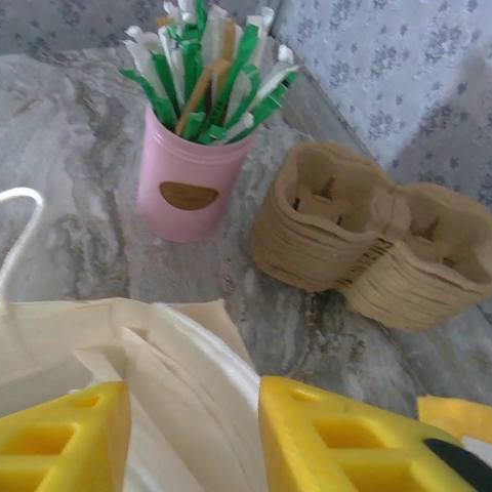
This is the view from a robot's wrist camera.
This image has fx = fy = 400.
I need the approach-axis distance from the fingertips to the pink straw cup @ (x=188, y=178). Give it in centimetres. 29.1
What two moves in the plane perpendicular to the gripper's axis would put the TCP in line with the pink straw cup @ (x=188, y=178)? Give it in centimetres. left: 0.3, then down: 2.9
